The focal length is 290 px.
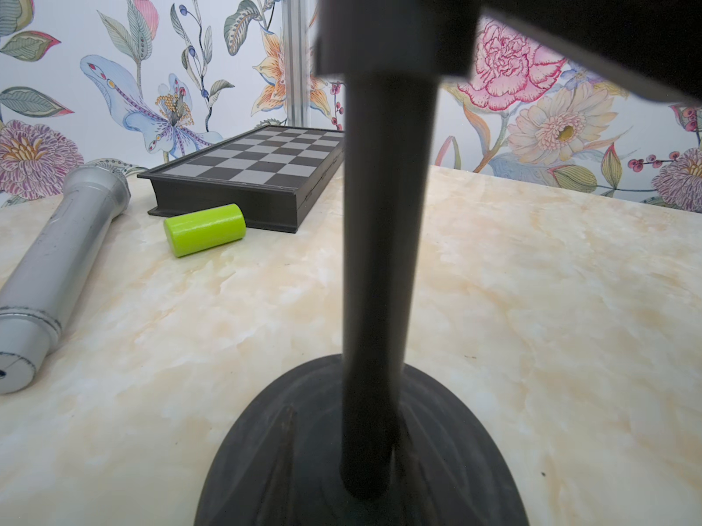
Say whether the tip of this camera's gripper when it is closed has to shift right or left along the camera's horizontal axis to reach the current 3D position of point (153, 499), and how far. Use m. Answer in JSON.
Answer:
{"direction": "left", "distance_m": 0.072}

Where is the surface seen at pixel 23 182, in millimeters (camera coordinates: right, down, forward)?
(-378, -88, 332)

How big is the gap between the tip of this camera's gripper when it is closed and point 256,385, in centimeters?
7.2

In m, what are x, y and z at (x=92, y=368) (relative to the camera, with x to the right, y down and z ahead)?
(-0.134, 0.051, 0.152)

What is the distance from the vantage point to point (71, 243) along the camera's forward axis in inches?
7.67

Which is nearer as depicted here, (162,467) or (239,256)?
(162,467)

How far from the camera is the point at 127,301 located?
0.193 meters

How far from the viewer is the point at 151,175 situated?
0.276 metres

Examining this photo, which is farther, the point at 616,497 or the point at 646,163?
the point at 646,163

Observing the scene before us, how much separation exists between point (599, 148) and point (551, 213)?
0.208 meters

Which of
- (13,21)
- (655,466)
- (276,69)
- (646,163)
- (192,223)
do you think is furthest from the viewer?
(276,69)

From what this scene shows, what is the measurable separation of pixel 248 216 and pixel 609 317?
0.976ft

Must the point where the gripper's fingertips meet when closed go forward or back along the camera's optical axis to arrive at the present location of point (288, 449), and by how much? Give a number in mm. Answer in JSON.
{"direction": "back", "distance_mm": 17}

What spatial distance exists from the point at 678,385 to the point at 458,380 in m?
0.122

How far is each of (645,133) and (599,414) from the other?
0.483 m

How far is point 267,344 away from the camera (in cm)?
17.2

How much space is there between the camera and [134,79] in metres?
0.400

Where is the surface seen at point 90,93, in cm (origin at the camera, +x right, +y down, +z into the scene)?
(-32.8, -20.0, 36.1)

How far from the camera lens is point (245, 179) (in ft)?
0.935

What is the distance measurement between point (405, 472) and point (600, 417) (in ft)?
0.422

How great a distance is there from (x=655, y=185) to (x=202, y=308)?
0.627 m

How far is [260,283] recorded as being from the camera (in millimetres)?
217

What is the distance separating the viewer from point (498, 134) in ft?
1.699

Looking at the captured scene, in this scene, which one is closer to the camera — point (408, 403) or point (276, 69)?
point (408, 403)

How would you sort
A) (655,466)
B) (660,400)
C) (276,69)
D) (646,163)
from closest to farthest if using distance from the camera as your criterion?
(655,466), (660,400), (646,163), (276,69)

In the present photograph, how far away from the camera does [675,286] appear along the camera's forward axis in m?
0.244

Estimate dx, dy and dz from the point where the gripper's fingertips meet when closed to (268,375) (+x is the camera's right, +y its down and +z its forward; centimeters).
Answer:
(-4.2, 0.6, 5.8)
